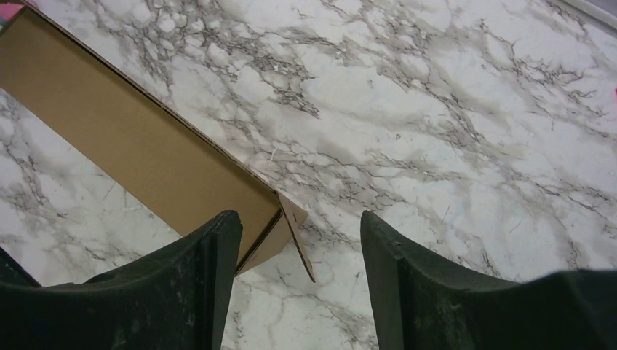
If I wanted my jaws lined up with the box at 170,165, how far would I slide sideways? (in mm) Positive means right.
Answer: -90
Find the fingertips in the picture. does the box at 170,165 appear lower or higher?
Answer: higher
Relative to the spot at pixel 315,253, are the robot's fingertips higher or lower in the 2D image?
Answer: higher
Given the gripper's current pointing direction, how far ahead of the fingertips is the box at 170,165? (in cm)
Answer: 6.3
